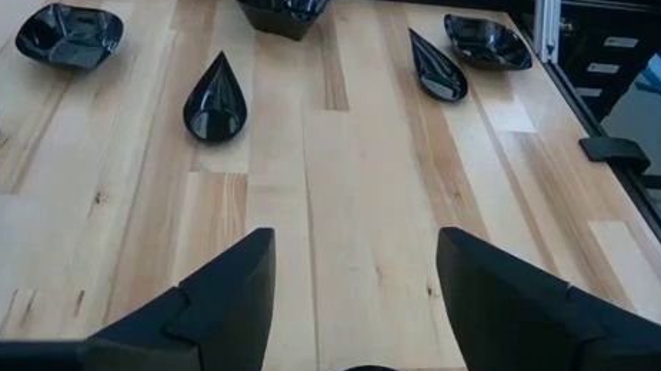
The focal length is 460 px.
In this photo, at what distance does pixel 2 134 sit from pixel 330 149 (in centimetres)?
25.2

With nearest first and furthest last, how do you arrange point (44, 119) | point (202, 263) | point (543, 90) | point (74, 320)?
point (74, 320) → point (202, 263) → point (44, 119) → point (543, 90)

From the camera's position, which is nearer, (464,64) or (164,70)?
(164,70)

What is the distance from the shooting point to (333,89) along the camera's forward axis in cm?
43.4

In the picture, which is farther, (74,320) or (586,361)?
(74,320)

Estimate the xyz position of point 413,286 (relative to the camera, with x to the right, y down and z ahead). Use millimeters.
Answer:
(54, 66, 307)

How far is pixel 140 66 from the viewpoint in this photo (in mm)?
415

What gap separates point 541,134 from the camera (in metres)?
0.435

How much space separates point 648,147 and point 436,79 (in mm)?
1897

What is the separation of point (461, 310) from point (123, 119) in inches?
13.56

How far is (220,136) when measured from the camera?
362 millimetres

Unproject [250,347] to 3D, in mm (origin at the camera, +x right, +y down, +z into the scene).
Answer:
(-14, 29, 83)

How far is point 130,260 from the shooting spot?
0.288m

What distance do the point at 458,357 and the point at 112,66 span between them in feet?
1.212

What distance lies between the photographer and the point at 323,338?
0.901 feet

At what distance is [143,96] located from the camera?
1.277 feet

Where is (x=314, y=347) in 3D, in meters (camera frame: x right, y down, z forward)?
(-0.009, 0.094, 0.271)

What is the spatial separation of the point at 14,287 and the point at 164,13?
32.3cm

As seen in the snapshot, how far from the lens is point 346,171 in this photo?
14.40 inches

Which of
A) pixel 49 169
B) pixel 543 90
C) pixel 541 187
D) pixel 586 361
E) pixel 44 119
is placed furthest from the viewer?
pixel 543 90

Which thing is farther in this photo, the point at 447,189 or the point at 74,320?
the point at 447,189

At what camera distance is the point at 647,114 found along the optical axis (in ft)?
6.815

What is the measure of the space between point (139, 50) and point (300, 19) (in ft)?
0.527
